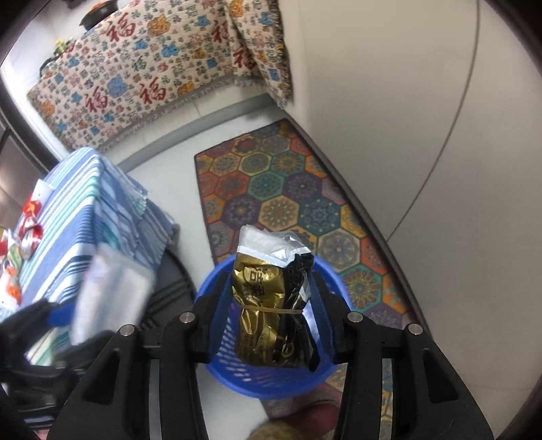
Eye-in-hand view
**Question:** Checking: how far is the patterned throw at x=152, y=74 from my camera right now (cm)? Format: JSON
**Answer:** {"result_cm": 56.6}

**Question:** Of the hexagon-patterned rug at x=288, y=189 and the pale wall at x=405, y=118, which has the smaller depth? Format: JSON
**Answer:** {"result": "pale wall"}

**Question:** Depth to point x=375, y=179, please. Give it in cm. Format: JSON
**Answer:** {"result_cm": 38.5}

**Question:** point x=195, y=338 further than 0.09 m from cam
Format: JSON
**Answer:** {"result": false}

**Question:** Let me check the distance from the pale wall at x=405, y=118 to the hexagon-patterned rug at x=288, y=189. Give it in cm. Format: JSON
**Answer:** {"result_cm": 48.0}

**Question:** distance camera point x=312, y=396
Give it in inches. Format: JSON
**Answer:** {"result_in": 15.2}

